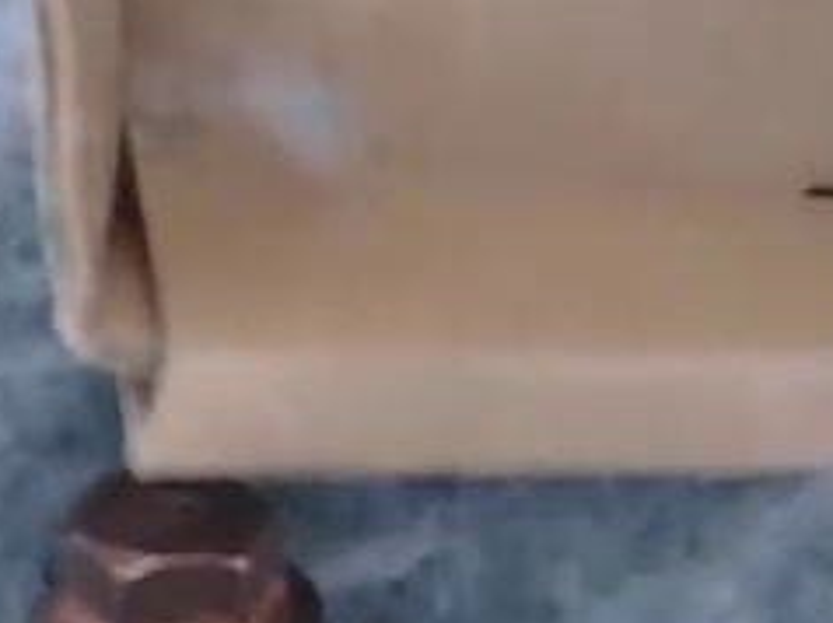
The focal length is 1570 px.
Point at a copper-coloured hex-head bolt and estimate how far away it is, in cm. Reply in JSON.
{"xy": [176, 607], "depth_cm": 10.6}
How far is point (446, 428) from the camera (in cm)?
7.6
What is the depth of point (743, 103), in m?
0.11
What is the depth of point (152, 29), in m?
0.10
